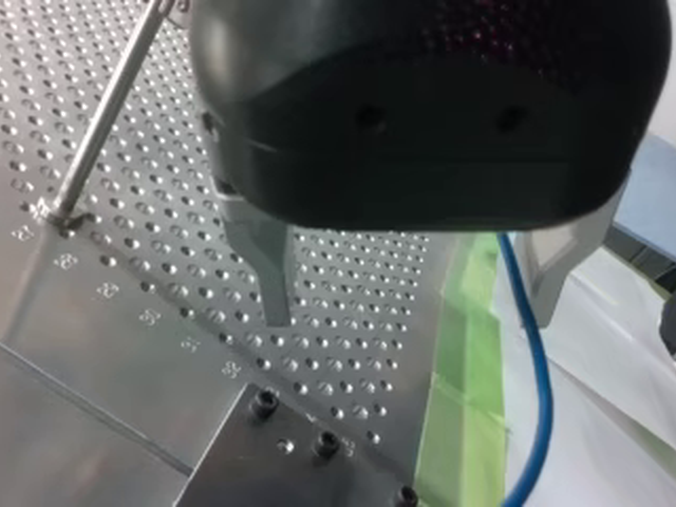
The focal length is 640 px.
(1) How far away from the viewer does point x=246, y=282 sit?
a) 32 centimeters
b) 15 centimeters
Solution: a) 32 centimeters
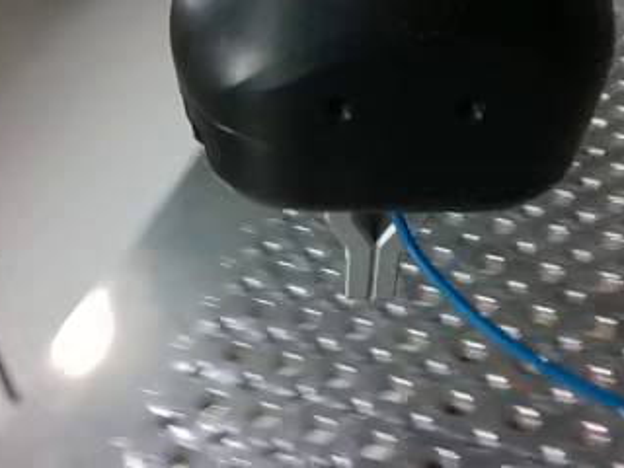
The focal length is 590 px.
(2) How far away from the viewer does point x=332, y=363 sit?
a) 13 centimeters
b) 34 centimeters
c) 54 centimeters
d) 21 centimeters
Solution: d) 21 centimeters
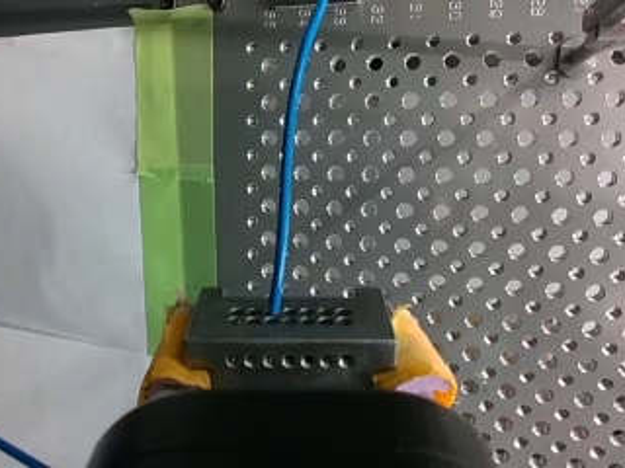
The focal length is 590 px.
(3) How far away from the viewer does point x=602, y=147 sit?
a) 64 centimeters
b) 7 centimeters
c) 31 centimeters
d) 15 centimeters
Solution: c) 31 centimeters
